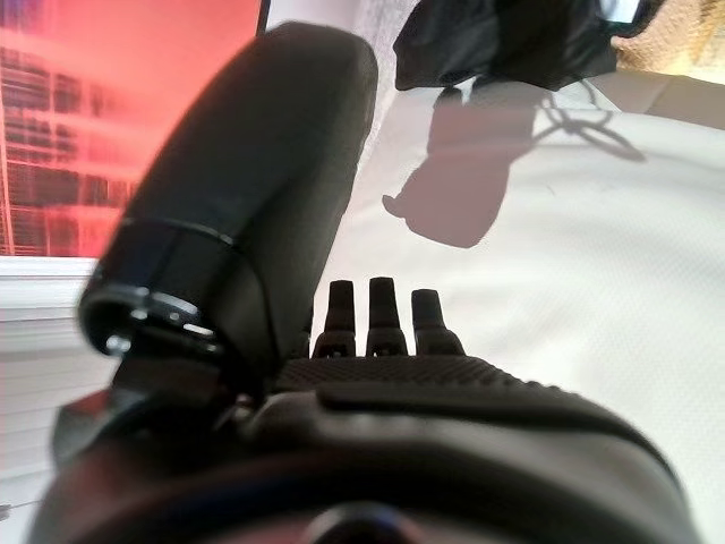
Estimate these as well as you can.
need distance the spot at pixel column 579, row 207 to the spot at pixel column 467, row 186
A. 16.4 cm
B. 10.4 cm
B

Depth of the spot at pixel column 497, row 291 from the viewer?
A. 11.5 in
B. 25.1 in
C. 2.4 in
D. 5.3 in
A

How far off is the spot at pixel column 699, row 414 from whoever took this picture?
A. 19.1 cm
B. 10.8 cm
A

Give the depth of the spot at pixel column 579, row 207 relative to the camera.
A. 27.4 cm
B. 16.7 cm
A

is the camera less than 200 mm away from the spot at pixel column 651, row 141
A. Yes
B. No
B

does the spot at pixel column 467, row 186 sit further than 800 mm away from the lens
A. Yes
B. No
B

